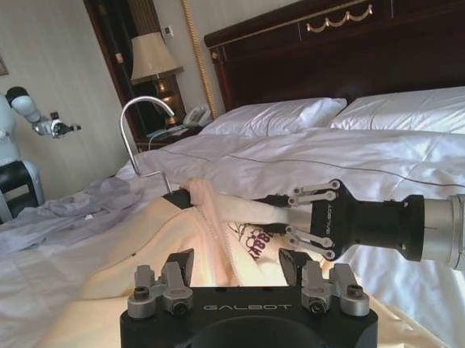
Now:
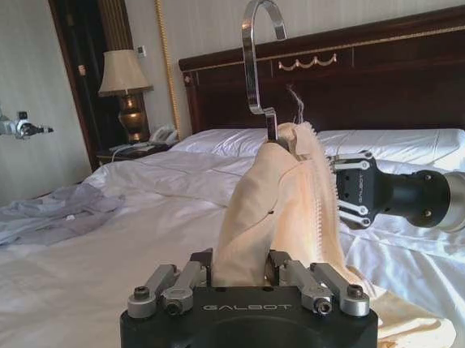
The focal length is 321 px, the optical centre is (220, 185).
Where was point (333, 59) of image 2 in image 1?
[369, 11]
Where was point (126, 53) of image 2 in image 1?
[152, 36]
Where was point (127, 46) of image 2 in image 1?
[155, 28]
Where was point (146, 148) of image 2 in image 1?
[180, 132]
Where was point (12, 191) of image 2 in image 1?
[70, 181]
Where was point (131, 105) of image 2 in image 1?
[163, 89]
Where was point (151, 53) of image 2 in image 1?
[178, 32]
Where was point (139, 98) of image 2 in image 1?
[172, 80]
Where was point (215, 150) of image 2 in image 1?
[244, 129]
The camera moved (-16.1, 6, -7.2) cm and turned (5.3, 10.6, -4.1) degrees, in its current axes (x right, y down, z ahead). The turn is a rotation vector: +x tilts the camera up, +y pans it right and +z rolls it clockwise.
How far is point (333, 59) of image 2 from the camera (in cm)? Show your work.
Same point in image 1: (369, 11)
Lens distortion: small
Corrected for the turn = (369, 11) rotated by (-5.3, -10.6, 4.1) degrees = (307, 65)
Parallax in x = 307 - 333 = -26 px
Pixels from centre = 307 - 220 = 87 px
Depth = (focal length × move right - pixels from centre × move ahead) / parallax = (321 × (-16.1) - 87 × (-7.2)) / (-26) = (-5168.1 - (-626.4)) / (-26) = -4541.7 / (-26) = 174.7 cm
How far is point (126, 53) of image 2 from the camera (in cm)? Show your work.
Same point in image 1: (152, 36)
Lens distortion: small
Corrected for the turn = (152, 36) rotated by (-5.3, -10.6, 4.1) degrees = (101, 57)
Parallax in x = 101 - 126 = -25 px
Pixels from centre = 101 - 220 = -119 px
Depth = (focal length × move right - pixels from centre × move ahead) / parallax = (321 × (-16.1) - (-119) × (-7.2)) / (-25) = (-5168.1 - 856.8) / (-25) = -6024.9 / (-25) = 241.0 cm
